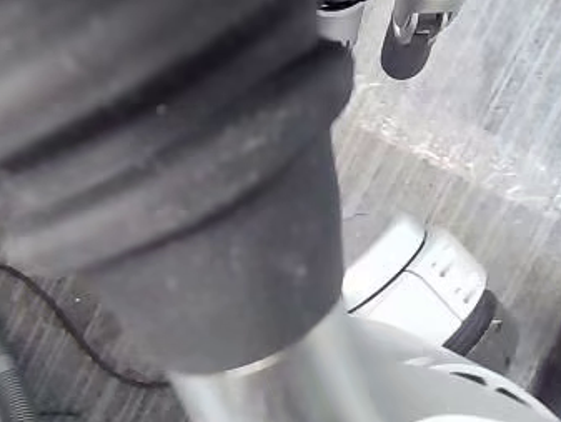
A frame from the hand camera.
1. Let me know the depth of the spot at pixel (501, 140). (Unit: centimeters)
That's 57.2 centimeters.
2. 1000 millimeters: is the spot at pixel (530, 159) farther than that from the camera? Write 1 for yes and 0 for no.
0
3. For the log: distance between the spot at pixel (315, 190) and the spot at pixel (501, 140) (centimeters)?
Close to 55.9 centimeters.
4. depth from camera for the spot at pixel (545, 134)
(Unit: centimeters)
Estimated at 57.5 centimeters.
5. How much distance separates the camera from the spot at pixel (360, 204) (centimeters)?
Roughly 56.6 centimeters from the viewpoint.
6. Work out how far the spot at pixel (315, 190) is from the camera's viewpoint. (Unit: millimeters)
64 millimeters, roughly.
